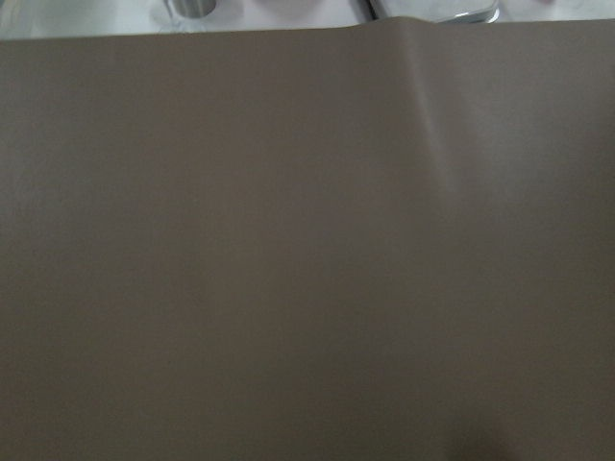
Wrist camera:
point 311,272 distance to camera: 0.36 m
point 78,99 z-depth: 0.40 m
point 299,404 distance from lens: 0.33 m
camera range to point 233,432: 0.32 m
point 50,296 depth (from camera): 0.35 m
